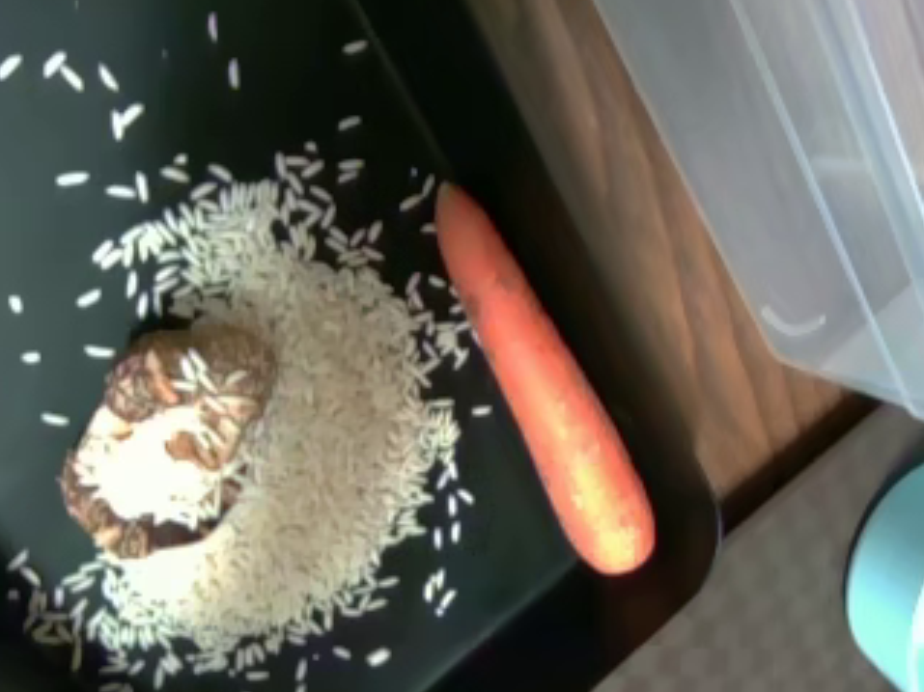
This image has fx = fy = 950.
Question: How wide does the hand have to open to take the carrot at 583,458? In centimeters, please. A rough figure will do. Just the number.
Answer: 2

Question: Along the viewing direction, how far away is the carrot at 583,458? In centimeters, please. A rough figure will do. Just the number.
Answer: 29

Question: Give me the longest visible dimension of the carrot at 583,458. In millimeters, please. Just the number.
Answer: 131

